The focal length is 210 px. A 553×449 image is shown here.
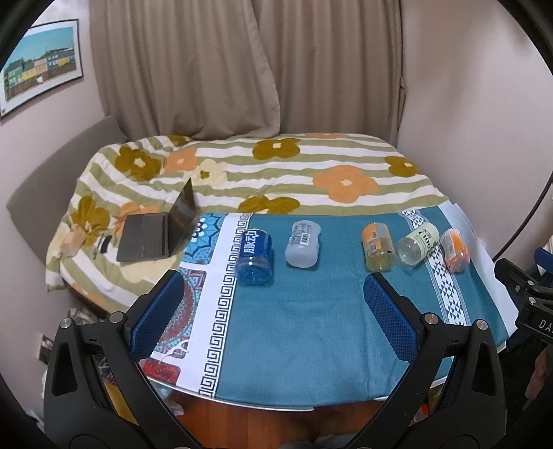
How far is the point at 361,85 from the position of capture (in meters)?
1.207

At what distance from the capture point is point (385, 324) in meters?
0.082

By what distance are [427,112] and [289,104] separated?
916 mm

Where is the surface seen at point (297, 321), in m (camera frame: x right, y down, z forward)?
(0.037, 0.180, 0.313)

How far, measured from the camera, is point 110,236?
0.722 meters

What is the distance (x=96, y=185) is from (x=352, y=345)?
3.956ft

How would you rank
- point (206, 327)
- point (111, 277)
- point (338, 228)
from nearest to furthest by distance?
point (206, 327)
point (338, 228)
point (111, 277)

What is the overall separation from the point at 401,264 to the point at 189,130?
5.197 feet

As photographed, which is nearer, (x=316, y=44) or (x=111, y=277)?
(x=111, y=277)

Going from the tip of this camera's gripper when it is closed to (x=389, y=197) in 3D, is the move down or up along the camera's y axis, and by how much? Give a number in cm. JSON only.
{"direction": "up", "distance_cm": 9.2}

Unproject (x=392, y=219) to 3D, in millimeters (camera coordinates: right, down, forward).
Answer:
(294, 19, 478)

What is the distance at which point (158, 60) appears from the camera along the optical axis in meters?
0.995

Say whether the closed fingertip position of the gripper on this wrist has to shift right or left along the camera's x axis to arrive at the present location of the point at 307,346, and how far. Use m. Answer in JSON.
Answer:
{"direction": "right", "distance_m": 0.049}

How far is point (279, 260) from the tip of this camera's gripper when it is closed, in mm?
287

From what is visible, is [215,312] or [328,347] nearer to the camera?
[328,347]

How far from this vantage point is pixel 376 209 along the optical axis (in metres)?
0.764

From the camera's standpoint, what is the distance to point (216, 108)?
4.236ft

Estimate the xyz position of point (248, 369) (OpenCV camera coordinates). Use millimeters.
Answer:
(-40, 237, 253)

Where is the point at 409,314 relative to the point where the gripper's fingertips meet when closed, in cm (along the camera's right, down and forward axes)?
(5.7, 0.8, -6.2)

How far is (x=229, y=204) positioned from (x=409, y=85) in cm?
136.0

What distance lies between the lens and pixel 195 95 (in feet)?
4.129

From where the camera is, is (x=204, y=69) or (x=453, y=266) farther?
(x=204, y=69)

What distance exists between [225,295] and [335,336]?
0.665ft

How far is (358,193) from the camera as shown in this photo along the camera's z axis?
84.7 centimetres

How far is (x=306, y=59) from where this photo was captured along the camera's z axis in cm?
111.6

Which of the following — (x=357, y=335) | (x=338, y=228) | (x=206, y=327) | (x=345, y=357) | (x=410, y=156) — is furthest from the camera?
(x=410, y=156)

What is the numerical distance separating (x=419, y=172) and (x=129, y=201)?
1.467m
